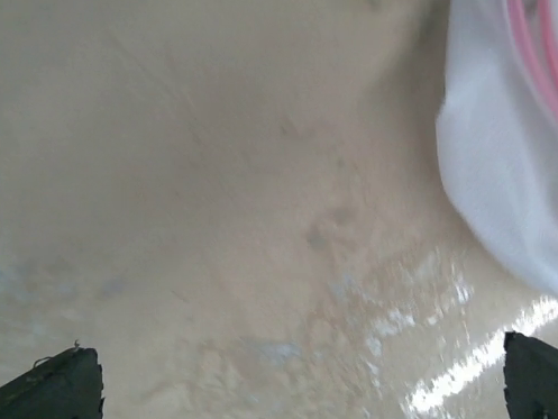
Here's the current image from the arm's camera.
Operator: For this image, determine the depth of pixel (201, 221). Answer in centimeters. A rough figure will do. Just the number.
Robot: 25
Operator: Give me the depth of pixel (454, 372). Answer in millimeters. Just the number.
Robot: 233
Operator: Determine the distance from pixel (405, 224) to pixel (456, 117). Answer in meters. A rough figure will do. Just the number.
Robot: 0.06
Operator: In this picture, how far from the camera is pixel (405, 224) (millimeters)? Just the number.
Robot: 235
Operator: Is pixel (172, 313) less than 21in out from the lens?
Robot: Yes
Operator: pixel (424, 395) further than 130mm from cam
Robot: Yes
